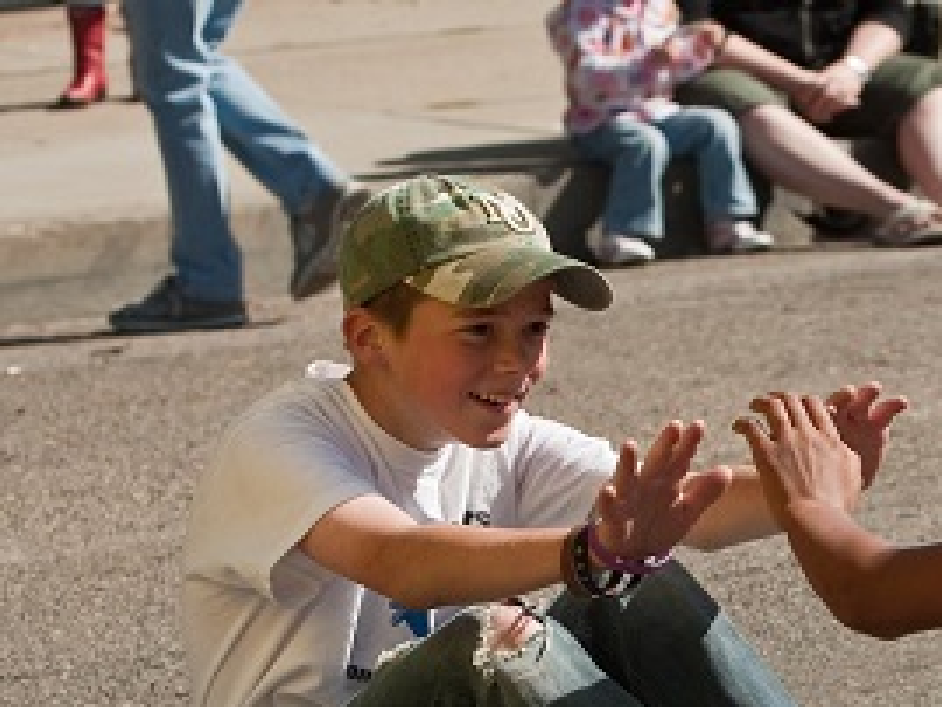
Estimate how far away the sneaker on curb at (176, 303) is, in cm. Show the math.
Edges: (107, 317), (246, 309)
True size ≈ 36.9 cm
Size in pixels = √((246 - 107)² + (317 - 309)²) = 139 px
Focal length ≈ 6850 px
Distance from the camera = focal length · true size / size in pixels = 6850 · 36.9 / 139 = 1818.5 cm
